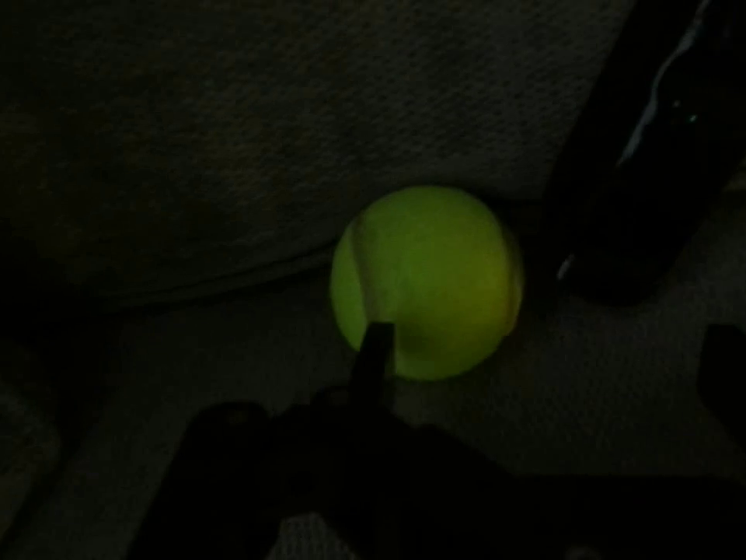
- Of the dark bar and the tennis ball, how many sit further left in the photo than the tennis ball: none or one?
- none
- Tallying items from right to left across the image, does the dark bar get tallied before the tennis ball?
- yes
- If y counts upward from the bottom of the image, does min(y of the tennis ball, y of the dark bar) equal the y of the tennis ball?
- yes
